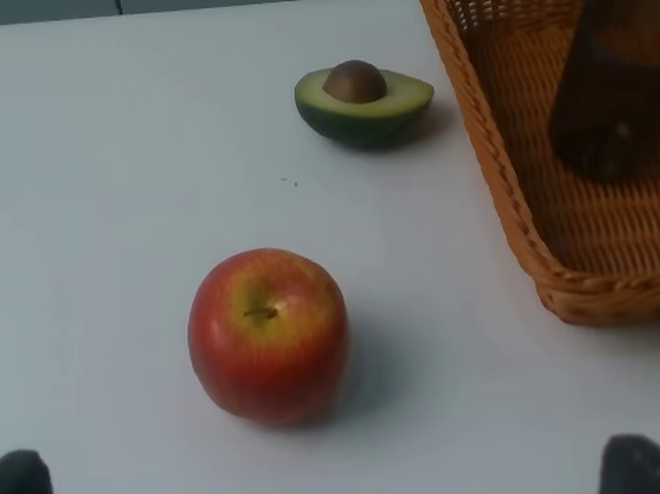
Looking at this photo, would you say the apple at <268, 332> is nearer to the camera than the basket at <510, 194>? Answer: yes
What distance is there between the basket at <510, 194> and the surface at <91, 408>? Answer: 9.3 in
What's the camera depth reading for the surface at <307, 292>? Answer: 15.2 in
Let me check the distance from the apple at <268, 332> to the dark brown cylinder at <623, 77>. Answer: 8.9 in
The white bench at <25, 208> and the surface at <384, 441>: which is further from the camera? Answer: the white bench at <25, 208>
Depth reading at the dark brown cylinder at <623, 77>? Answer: 17.3 in
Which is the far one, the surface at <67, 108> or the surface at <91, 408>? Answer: the surface at <67, 108>
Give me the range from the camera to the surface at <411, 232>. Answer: 19.7 in
